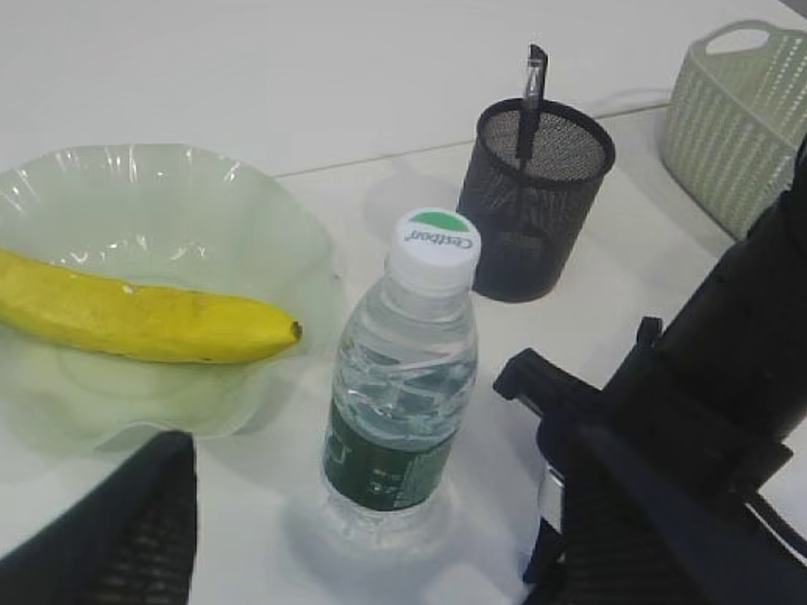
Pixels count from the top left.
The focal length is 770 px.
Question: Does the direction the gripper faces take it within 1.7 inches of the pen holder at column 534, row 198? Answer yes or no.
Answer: no

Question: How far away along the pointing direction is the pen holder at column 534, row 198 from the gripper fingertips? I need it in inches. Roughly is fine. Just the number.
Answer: 13

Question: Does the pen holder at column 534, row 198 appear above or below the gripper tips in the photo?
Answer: above

